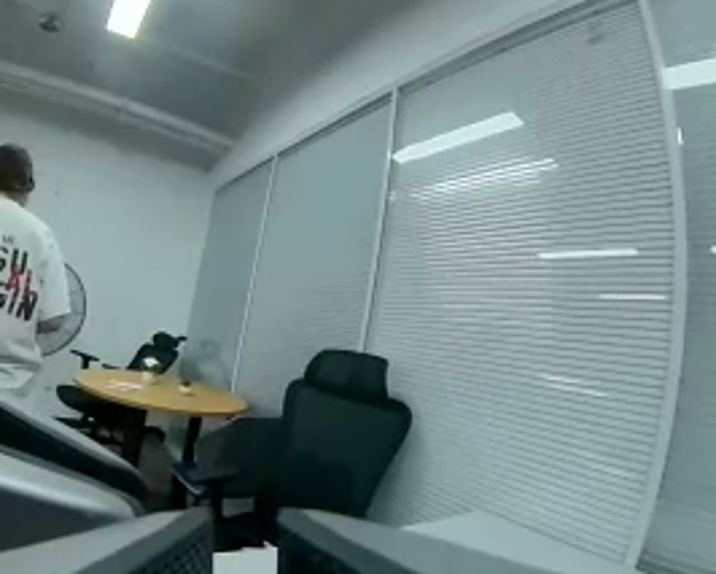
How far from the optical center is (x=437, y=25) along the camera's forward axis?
167.5 cm

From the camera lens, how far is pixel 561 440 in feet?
3.41

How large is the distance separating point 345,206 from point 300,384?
2.825ft

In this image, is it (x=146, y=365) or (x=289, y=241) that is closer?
(x=146, y=365)

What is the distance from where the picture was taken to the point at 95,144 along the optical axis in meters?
2.61

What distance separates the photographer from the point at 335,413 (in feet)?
4.64

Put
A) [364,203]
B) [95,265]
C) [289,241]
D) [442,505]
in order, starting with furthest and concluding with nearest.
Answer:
[95,265] → [289,241] → [364,203] → [442,505]

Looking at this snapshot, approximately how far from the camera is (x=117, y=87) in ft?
8.81

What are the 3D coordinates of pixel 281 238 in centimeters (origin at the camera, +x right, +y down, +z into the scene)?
(-43.0, -27.9, 228.6)

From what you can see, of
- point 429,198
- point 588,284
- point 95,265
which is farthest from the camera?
point 95,265

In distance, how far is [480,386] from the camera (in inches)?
49.28

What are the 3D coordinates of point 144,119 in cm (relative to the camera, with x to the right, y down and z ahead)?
(-148.6, -123.8, 253.5)

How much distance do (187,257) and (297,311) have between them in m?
1.56

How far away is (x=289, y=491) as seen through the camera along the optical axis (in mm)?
1366

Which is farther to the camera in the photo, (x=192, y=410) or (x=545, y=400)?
(x=192, y=410)

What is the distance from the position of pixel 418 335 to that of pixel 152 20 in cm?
288.2

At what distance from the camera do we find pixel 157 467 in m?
2.35

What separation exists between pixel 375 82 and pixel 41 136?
244.8 cm

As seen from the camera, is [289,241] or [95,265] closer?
[289,241]

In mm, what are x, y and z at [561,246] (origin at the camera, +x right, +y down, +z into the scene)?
(585, -115, 1166)

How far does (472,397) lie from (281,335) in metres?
1.11

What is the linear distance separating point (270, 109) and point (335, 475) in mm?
2428

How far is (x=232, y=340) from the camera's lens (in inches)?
96.45
